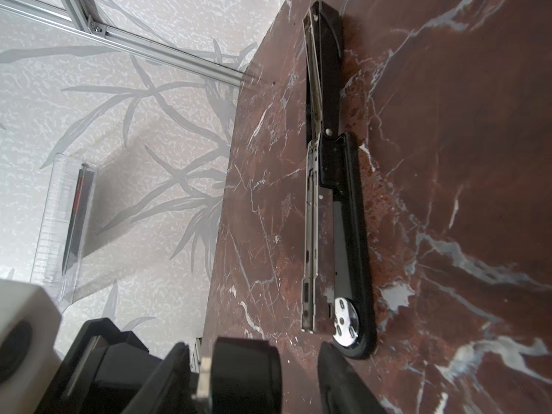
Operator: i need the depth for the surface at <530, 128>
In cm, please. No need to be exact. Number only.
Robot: 11
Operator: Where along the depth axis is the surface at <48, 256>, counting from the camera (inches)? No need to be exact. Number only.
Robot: 19
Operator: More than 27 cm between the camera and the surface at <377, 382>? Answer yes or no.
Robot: no
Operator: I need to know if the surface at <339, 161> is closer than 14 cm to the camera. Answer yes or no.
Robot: no
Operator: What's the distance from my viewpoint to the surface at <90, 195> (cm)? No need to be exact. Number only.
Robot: 58
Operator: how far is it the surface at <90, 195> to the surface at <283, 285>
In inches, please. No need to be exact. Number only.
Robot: 23
